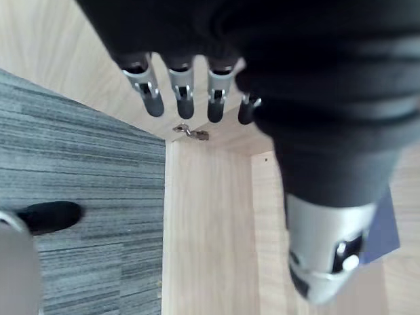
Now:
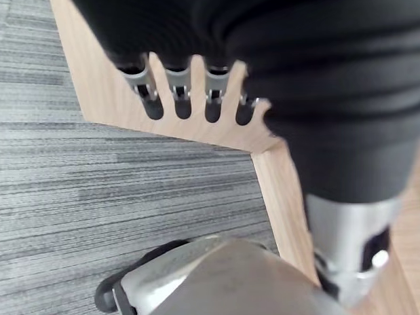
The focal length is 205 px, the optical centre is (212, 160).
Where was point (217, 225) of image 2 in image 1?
[112, 192]
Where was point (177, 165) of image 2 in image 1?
[85, 132]
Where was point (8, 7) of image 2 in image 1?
out of view
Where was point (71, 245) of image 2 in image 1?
out of view
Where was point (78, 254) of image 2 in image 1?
out of view
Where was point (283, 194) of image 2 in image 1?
[179, 180]
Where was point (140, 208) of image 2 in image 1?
[34, 161]
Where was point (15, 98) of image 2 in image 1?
out of view
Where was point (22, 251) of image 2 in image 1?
out of view
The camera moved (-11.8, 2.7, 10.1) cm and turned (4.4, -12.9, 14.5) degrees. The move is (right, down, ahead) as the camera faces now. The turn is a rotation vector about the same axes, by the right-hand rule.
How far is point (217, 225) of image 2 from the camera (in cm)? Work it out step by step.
In image 1: (112, 192)
Lens distortion: small
Without the rotation = (112, 192) rotated by (-4.4, 12.9, -14.5) degrees = (175, 223)
Parallax in x = 175 - 217 = -42 px
Pixels from centre = 175 - 212 = -37 px
Depth = (focal length * move right - pixels from centre * move ahead) / parallax = (205 * (-11.8) - (-37) * 10.1) / (-42) = (-2419 - (-373.7)) / (-42) = -2045.3 / (-42) = 48.7 cm
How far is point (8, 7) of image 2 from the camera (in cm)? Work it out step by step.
In image 1: out of view, so can't triangulate
Estimated depth: about 49.0 cm
